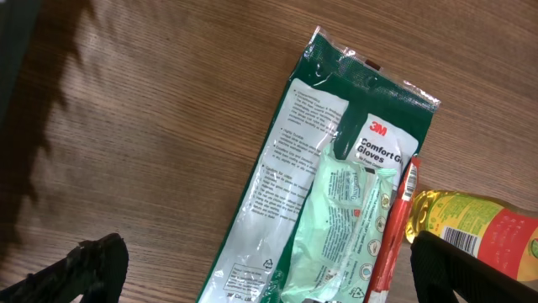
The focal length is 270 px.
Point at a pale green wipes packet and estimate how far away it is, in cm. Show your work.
Location: (337, 242)
Edges: (300, 220), (380, 244)
Span in pixels = √((380 - 300)² + (244 - 220)²) = 84 px
Actual span ≈ 6.3 cm
Distance = focal length × actual span / span in pixels = 270 × 6.3 / 84 = 20.2 cm
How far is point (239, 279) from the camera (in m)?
0.214
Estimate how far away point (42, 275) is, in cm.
6.3
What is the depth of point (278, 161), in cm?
22.2
